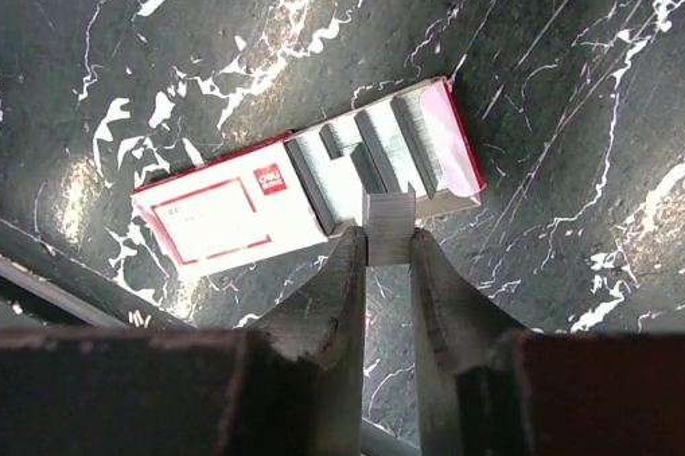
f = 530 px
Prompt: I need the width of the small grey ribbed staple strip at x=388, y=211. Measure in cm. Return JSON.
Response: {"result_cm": 1.3}

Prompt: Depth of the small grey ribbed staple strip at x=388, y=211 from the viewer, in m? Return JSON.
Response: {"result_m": 0.132}

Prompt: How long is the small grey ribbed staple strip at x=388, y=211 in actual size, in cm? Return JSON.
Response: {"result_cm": 1.8}

